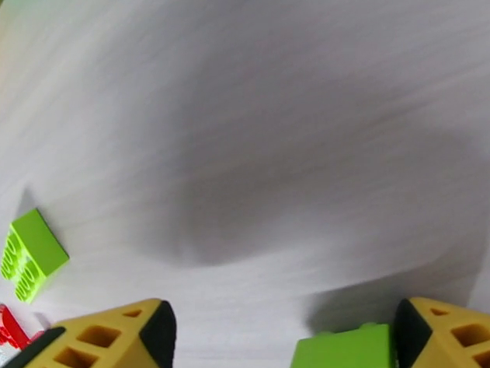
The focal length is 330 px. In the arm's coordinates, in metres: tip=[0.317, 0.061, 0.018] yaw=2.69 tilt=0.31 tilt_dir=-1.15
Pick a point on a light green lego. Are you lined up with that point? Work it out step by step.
Light green lego: at (354, 359)
Spot straight below the gripper: (303, 305)
Error right in the picture ≈ 0.018 m
Error up in the picture ≈ -0.002 m
Picture right, in the arm's axes = (cos(yaw), sin(yaw)) = (cos(2.69), sin(2.69)) = (-0.900, 0.436)
Picture up, in the arm's axes = (-sin(yaw), cos(yaw)) = (-0.436, -0.900)
Move = error right * picture right + error up * picture up = 0.018 * (-0.900, 0.436) + (-0.002) * (-0.436, -0.900) = (-0.015, 0.010) m
Goal = tip + move = (0.317, 0.061) + (-0.015, 0.010) = (0.302, 0.071) m
Distance to move = sqrt((-0.015)^2 + 0.010^2) = 0.018 m
Lined up (within 0.02 m)? 0.018 < 0.02, so yes
